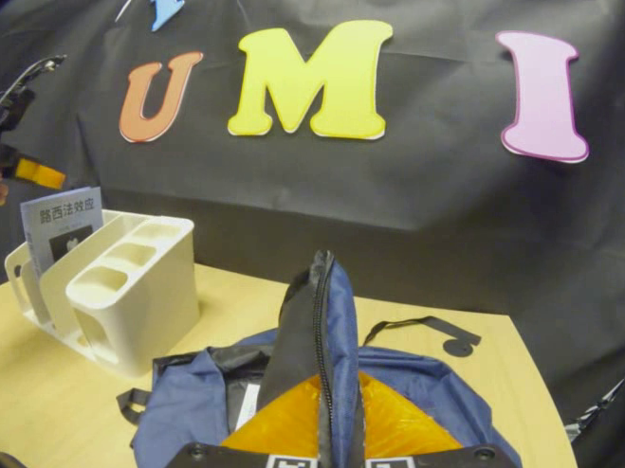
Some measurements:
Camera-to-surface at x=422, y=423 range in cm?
8.5
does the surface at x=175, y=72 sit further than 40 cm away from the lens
Yes
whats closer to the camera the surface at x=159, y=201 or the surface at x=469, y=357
surface at x=469, y=357
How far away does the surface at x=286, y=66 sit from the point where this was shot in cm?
58.8
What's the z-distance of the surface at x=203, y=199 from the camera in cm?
71.5
